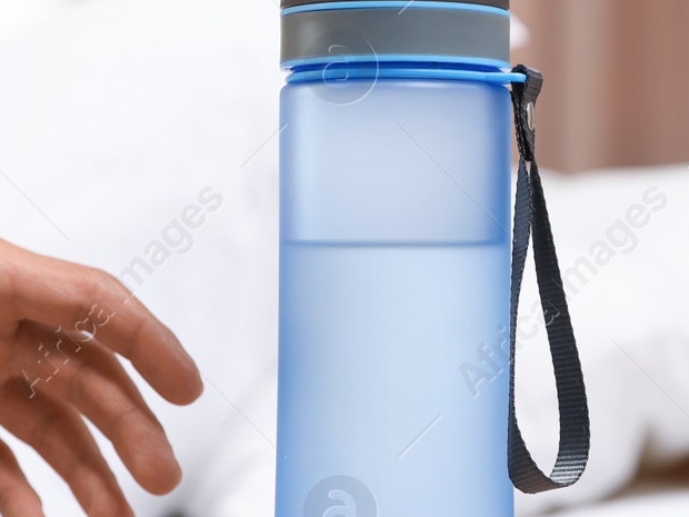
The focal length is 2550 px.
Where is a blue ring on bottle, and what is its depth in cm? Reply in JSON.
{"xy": [399, 70], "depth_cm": 67.0}
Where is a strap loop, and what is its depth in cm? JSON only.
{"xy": [548, 306], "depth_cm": 69.9}
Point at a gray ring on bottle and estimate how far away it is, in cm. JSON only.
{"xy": [397, 32], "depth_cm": 66.5}
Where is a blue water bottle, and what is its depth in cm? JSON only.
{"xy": [403, 386], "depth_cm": 66.8}
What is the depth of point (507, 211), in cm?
69.3
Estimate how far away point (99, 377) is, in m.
0.82
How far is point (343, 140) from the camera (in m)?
0.67
